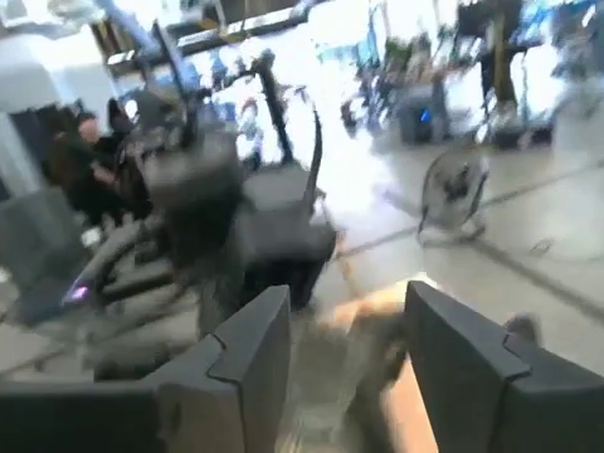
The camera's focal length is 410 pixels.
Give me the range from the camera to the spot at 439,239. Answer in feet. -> Seen from the camera, the spot at 439,239 lies at a depth of 9.1 feet.
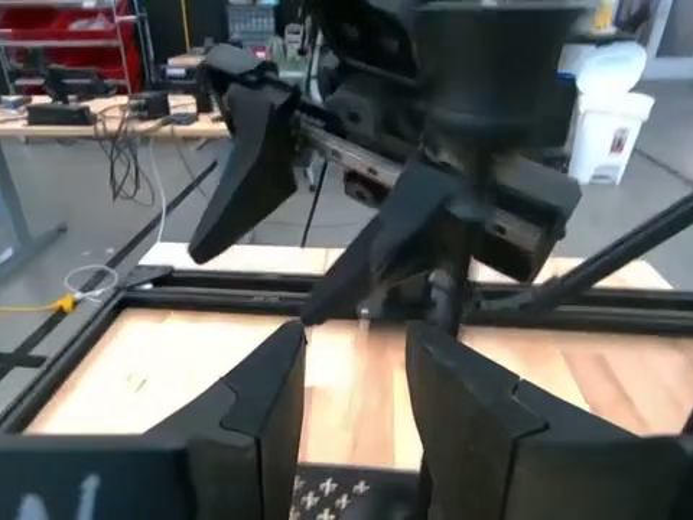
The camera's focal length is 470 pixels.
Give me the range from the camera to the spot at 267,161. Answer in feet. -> Seen from the camera, the spot at 267,161 lies at a depth of 0.7 feet.
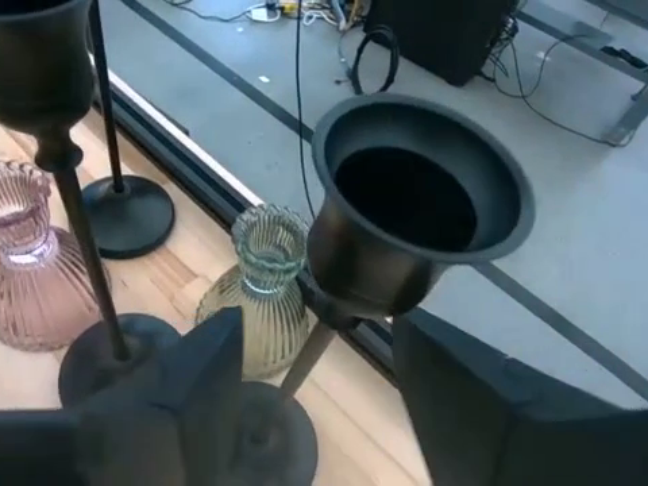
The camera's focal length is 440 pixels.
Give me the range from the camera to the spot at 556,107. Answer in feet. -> Seen from the camera, the spot at 556,107 lies at a depth of 7.4 feet.
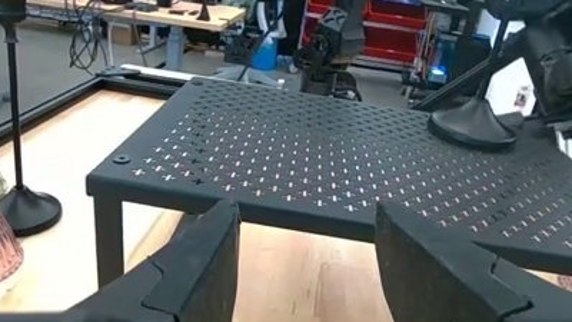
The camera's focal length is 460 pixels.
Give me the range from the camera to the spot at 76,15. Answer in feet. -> Seen from the camera, the spot at 76,15 lies at a depth of 6.5 feet.
